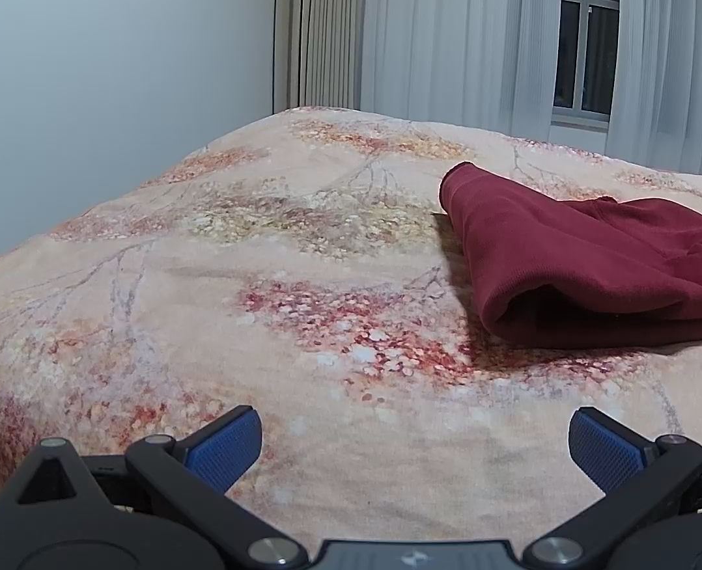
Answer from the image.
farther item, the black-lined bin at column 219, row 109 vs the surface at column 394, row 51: black-lined bin not found
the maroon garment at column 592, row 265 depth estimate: 25.7cm
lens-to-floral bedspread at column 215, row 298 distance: 29.5cm
